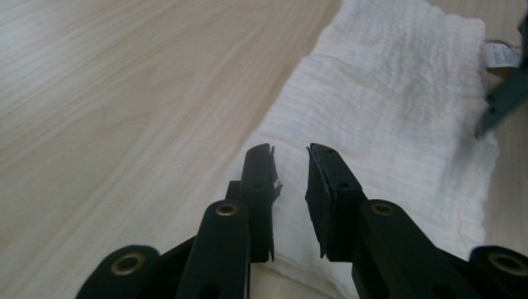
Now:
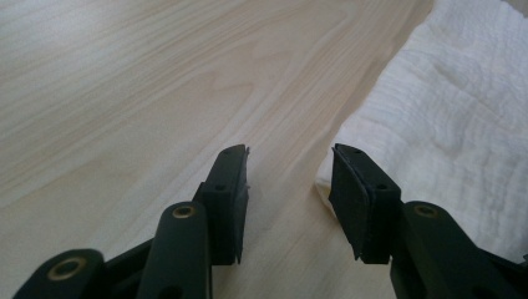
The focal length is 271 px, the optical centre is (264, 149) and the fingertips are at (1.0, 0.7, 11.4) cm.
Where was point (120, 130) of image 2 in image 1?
out of view
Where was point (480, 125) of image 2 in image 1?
[389, 121]
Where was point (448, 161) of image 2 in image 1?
[355, 164]
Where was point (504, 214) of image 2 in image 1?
[411, 209]
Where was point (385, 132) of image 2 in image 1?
[283, 148]
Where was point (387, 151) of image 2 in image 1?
[284, 167]
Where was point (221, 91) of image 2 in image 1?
[112, 127]
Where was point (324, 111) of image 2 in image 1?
[228, 131]
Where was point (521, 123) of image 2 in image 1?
[429, 114]
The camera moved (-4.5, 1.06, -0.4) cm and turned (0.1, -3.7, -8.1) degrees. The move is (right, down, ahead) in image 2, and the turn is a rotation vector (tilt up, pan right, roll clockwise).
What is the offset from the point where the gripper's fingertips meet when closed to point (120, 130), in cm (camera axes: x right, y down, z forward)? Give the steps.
Match in image 1: out of view, so can't triangulate
Estimated depth ≈ 13.2 cm
Right of the camera = (x - centre x) * depth / focal length = (120 - 264) * 13.2 / 271 = -7.0 cm
Down from the camera = (y - centre y) * depth / focal length = (130 - 149) * 13.2 / 271 = -0.9 cm
Offset = (right, down, depth) - fingertips = (-7.0, -0.9, 13.2) - (1.0, 0.7, 11.4) = (-8.0, -1.6, 1.8) cm
Would the fingertips close on that exact spot? no
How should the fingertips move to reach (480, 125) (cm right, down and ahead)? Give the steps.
Match in image 1: (389, 121)
Lens distortion: small
Corrected for the turn = (389, 121) rotated by (-0.1, 3.7, 8.1) degrees = (414, 140)
Shift in x = 414 - 480 = -66 px
Pixels from centre = 414 - 264 = 150 px
Depth = (focal length * move right - pixels from centre * move ahead) / shift = (271 * (-4.5) - 150 * (-0.4)) / (-66) = (-1219.5 - (-60)) / (-66) = -1159.5 / (-66) = 17.6 cm
Right of the camera ≈ 14.2 cm
Down from the camera ≈ -1.6 cm
Offset = (right, down, depth) - fingertips = (14.2, -1.6, 17.6) - (1.0, 0.7, 11.4) = (13.2, -2.3, 6.2) cm
Would the fingertips close on that exact spot? no
